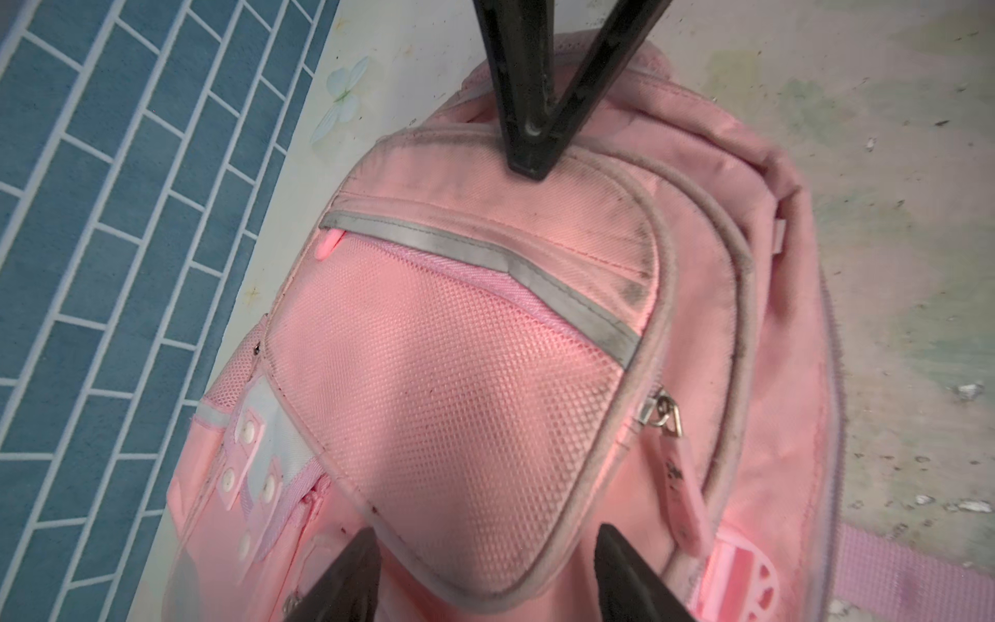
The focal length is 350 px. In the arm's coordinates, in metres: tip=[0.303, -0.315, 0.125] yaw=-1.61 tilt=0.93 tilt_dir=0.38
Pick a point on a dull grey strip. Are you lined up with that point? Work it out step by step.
Dull grey strip: at (592, 320)
Where the gripper would land if lowered vertically: (492, 537)
Offset right in the image ≈ 0.035 m
Offset up in the image ≈ 0.057 m
Image right, in the arm's axes = (cos(yaw), sin(yaw)) = (cos(-1.61), sin(-1.61)) = (-0.039, -0.999)
Image up, in the arm's axes = (-sin(yaw), cos(yaw)) = (0.999, -0.039)
Move = offset right × image right + offset up × image up = 0.035 × (-0.039, -0.999) + 0.057 × (0.999, -0.039) = (0.056, -0.037) m
New position = tip + move = (0.303, -0.315) + (0.056, -0.037) = (0.359, -0.352) m
Distance to move = √(0.056² + (-0.037)²) = 0.067 m
Lined up (within 0.02 m)? 0.067 ≥ 0.02, so no
